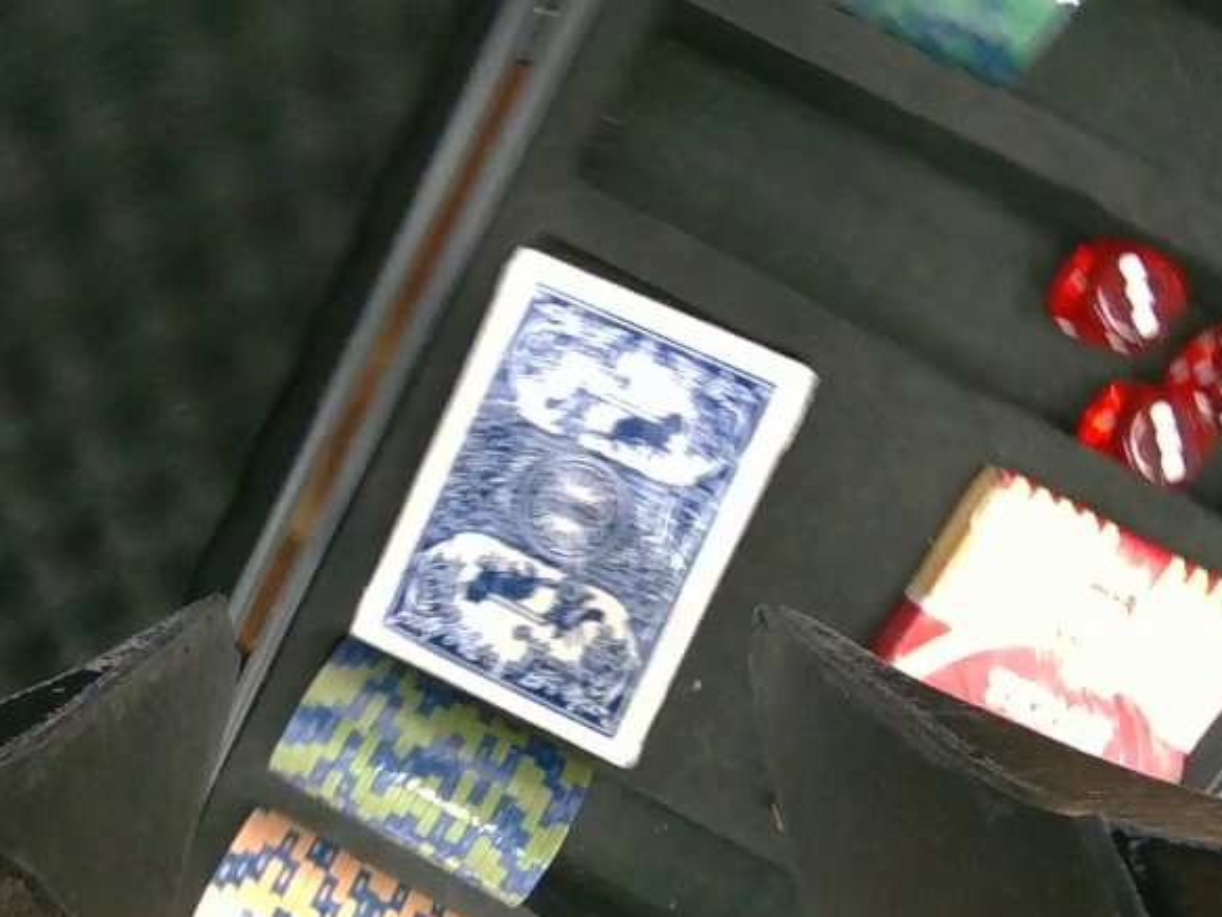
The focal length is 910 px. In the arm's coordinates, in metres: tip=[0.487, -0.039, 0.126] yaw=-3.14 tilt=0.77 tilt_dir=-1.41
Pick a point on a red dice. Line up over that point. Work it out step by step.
Red dice: at (1120, 283)
Going straight down, the gripper lands at: (520, 567)
Error right in the picture ≈ 0.122 m
Error up in the picture ≈ 0.062 m
Picture right, in the arm's axes = (cos(yaw), sin(yaw)) = (cos(-3.14), sin(-3.14)) = (-1.000, -0.002)
Picture up, in the arm's axes = (-sin(yaw), cos(yaw)) = (0.002, -1.000)
Move = error right · picture right + error up · picture up = 0.122 · (-1.000, -0.002) + 0.062 · (0.002, -1.000) = (-0.122, -0.062) m
Goal = tip + move = (0.487, -0.039) + (-0.122, -0.062) = (0.365, -0.101) m
Length of the move = √((-0.122)² + (-0.062)²) = 0.137 m
Lined up to begin with (within 0.02 m)? 0.137 ≥ 0.02, so no
